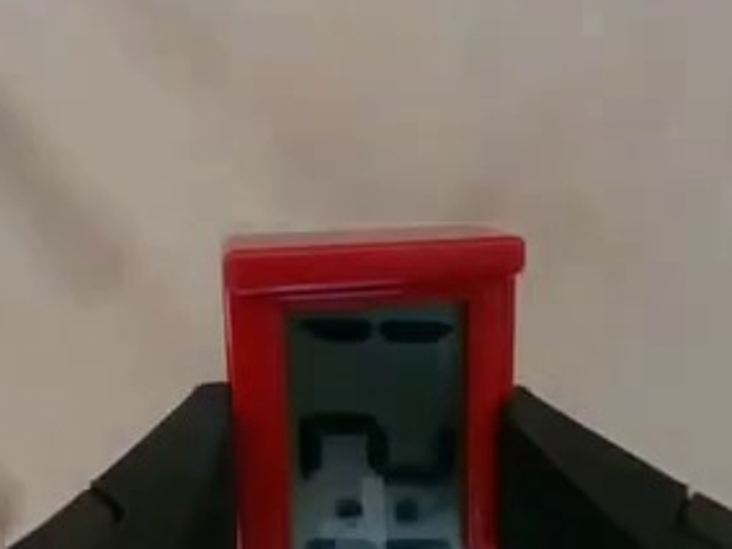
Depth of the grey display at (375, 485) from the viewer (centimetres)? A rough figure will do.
10 cm
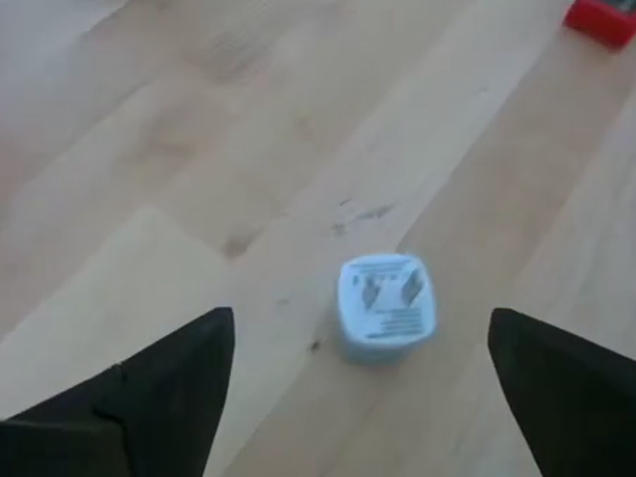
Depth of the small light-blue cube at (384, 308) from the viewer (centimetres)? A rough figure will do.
14 cm
